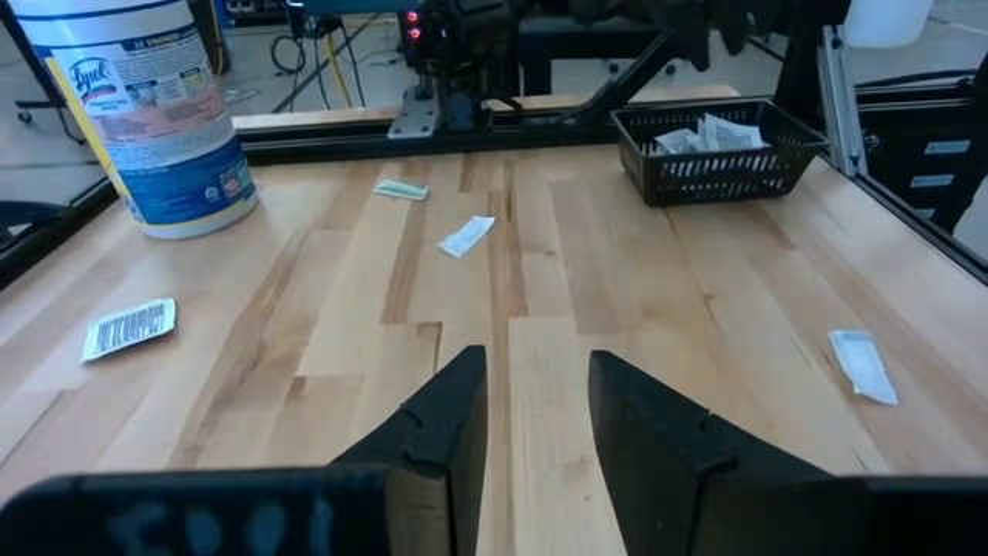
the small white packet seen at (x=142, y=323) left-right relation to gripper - Left
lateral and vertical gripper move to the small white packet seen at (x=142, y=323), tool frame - Left: 259mm, then down: 90mm
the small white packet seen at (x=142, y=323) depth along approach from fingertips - 218mm
